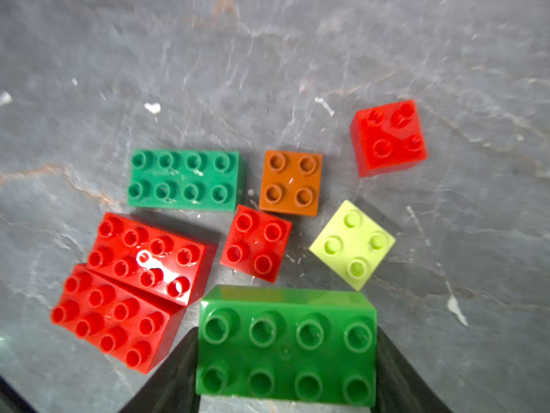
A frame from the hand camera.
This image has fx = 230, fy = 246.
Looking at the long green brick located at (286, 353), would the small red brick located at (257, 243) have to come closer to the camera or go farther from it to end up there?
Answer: Closer
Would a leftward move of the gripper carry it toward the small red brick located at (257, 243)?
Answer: Yes
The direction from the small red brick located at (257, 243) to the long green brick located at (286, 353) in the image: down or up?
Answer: Down
